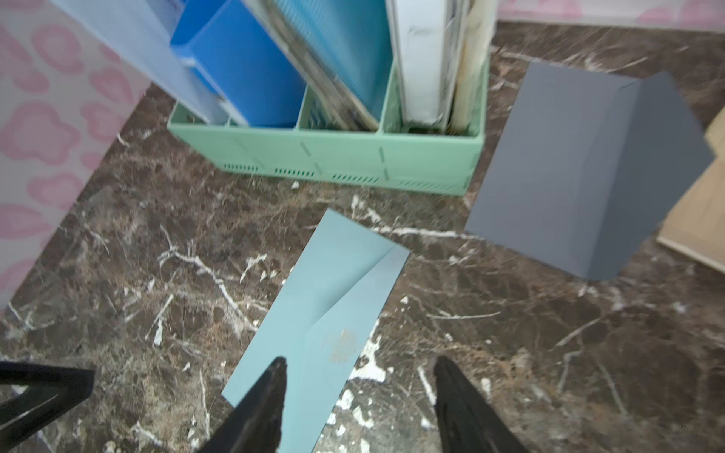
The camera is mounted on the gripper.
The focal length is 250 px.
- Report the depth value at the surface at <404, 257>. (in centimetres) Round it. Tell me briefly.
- Close to 27 centimetres.
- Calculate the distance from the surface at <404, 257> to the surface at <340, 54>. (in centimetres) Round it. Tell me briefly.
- Just about 18 centimetres.
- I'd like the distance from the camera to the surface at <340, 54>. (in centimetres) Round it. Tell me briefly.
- The camera is 18 centimetres from the surface at <340, 54>.
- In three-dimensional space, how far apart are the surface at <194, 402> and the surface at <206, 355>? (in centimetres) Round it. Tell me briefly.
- 4 centimetres or so.
